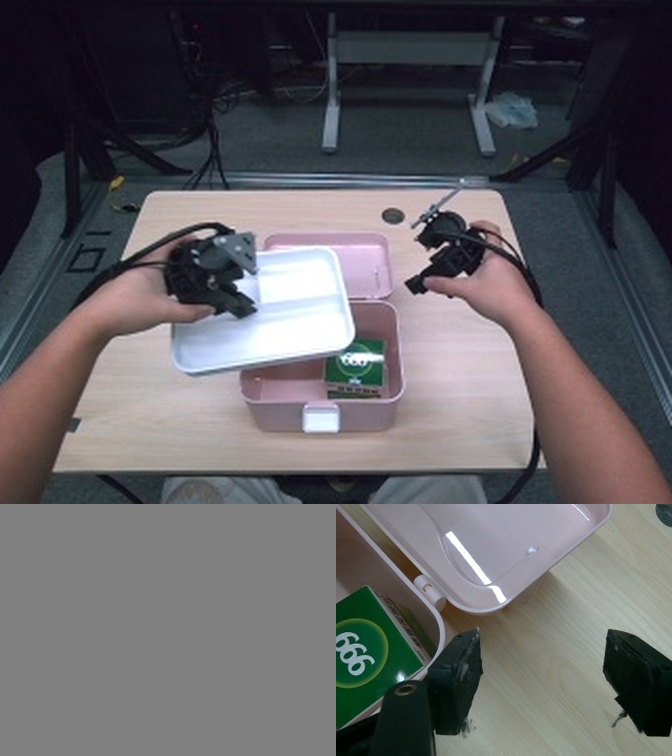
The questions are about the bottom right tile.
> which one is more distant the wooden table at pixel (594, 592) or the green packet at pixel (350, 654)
wooden table
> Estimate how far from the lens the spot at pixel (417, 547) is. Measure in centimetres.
16.4
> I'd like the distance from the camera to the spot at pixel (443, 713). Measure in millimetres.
73
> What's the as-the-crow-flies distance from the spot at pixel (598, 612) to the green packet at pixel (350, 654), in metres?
0.247
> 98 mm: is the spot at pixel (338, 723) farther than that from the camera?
yes
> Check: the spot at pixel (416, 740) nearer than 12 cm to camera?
yes
